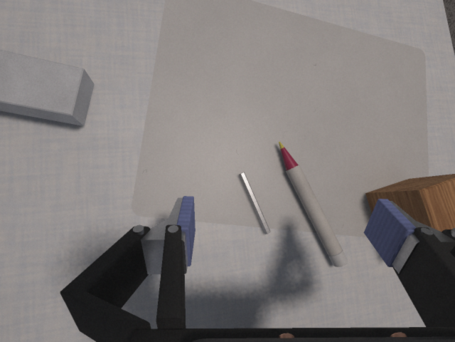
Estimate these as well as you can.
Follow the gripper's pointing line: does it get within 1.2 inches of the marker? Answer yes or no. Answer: no
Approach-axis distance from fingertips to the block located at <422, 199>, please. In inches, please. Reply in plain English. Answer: 1.6 inches.
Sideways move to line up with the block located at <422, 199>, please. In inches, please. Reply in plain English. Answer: My estimate is 4.7 inches right.
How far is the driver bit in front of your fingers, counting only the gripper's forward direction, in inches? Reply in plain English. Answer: About 2.4 inches.
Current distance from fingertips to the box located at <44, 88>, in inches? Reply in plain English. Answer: Approximately 7.2 inches.
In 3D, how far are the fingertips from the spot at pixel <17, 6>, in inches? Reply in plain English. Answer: Around 10.4 inches to the spot at pixel <17, 6>.
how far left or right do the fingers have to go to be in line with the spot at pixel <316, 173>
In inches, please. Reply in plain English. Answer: Roughly 2.2 inches right.
